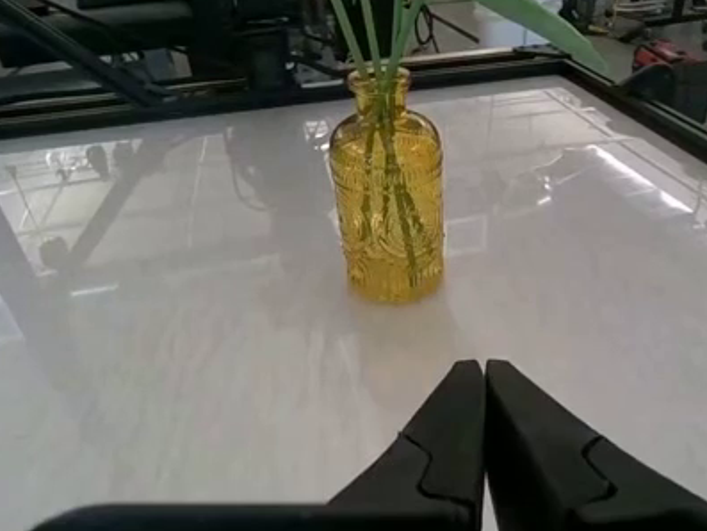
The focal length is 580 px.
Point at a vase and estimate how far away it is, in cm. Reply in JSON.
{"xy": [383, 141], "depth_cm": 30.8}
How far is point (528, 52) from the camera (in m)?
0.78
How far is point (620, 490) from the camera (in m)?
0.06
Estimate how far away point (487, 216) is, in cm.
43.9
